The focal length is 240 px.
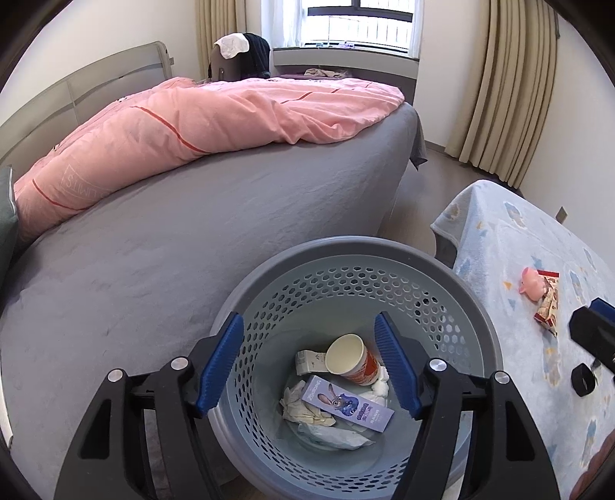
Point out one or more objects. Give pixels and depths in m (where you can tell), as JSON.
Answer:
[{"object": "snack wrapper", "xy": [548, 308]}, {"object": "pink pig toy", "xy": [532, 283]}, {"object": "purple carton", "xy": [348, 404], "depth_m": 0.308}, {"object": "red-and-white paper cup", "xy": [352, 360], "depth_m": 0.330}, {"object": "grey bed", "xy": [173, 239], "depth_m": 0.235}, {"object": "grey perforated trash basket", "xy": [346, 250], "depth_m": 0.251}]

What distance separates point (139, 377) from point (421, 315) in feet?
0.940

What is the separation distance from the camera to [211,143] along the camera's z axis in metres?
0.314

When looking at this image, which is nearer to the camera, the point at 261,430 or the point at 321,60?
the point at 261,430

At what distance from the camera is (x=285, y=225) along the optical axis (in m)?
0.267

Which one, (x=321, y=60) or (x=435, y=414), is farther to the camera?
(x=321, y=60)

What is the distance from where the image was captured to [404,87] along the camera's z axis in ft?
5.017

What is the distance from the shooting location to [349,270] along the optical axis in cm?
27.3

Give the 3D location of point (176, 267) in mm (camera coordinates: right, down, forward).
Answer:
(-134, 5, 213)

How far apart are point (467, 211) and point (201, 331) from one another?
55.4cm

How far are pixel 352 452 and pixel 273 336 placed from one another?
221 mm

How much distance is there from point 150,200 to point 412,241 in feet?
3.147

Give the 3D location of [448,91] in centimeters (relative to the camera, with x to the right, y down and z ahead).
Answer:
(106.5, -130.8, 121.1)

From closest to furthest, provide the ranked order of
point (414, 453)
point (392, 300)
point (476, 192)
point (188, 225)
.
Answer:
point (414, 453), point (188, 225), point (392, 300), point (476, 192)

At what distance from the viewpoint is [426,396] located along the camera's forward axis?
0.200ft

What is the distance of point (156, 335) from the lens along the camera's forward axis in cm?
16.8

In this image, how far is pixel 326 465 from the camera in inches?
9.32

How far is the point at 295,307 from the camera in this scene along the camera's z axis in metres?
0.286
